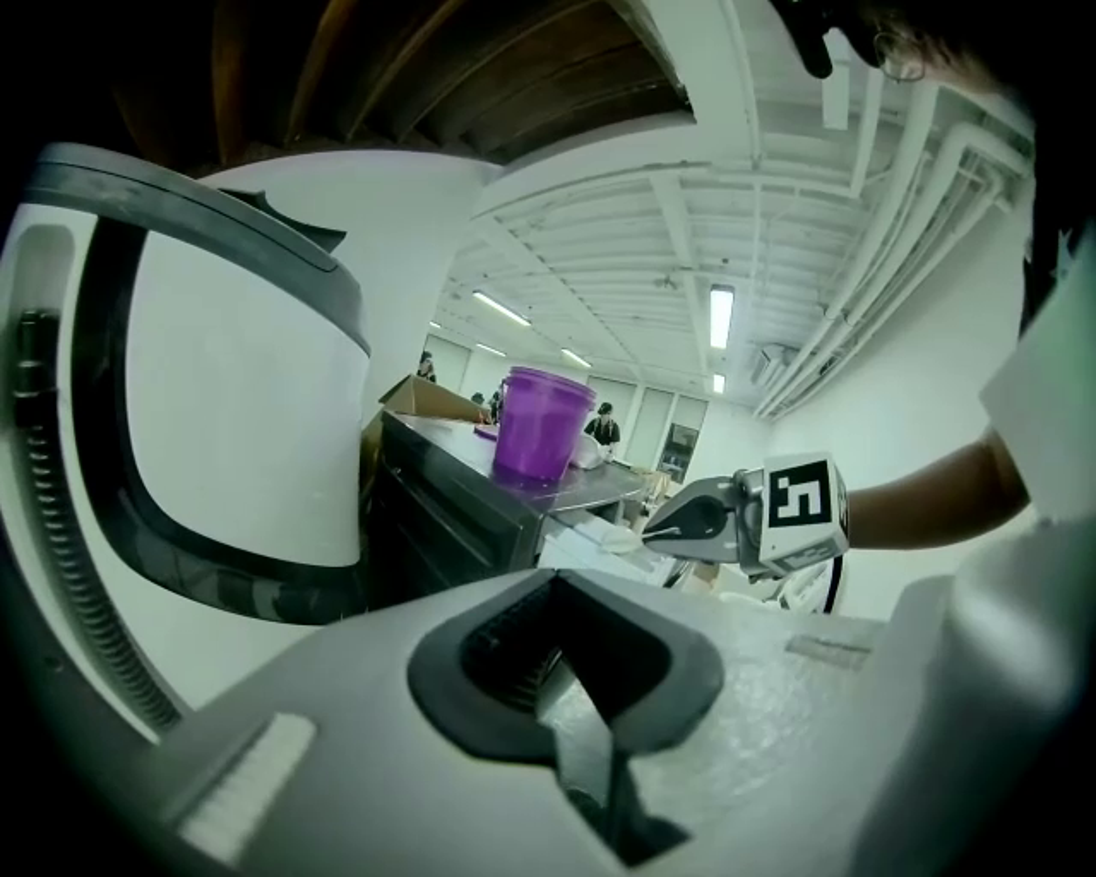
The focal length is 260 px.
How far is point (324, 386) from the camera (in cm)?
19.2
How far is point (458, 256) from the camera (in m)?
2.788
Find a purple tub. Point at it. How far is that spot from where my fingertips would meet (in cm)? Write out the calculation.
Where the fingertips would meet: at (568, 559), depth ≈ 11.0 cm
Purple tub: at (542, 425), depth ≈ 40.6 cm
Ahead = object depth - fingertip depth = 40.6 - 11.0 = 29.6 cm
Right of the fingertips ≈ -2.2 cm
Down from the fingertips ≈ -7.7 cm
Total distance = sqrt(ahead^2 + right^2 + down^2) = sqrt(29.6^2 + (-2.2)^2 + (-7.7)^2) = 30.7 cm
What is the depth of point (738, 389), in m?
4.024
